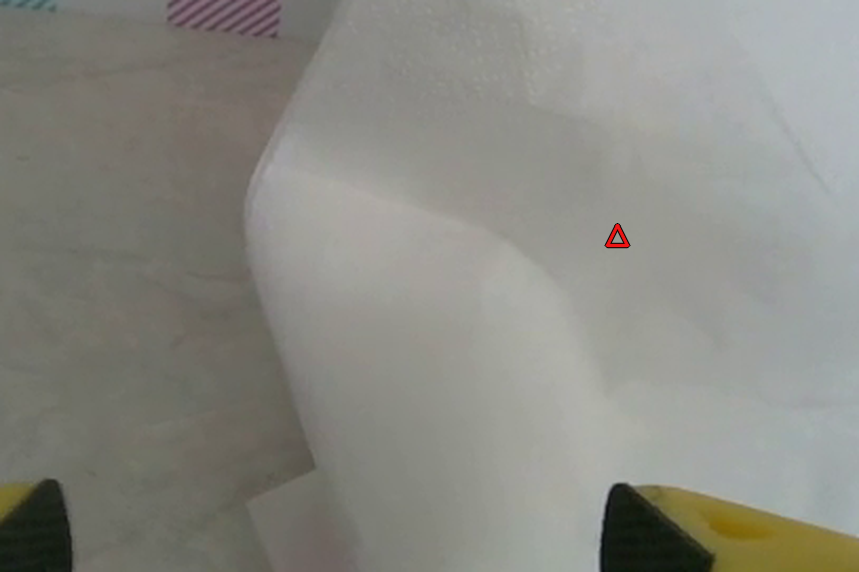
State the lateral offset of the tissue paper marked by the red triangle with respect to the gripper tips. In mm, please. right by 50
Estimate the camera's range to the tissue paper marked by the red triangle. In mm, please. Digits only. 146
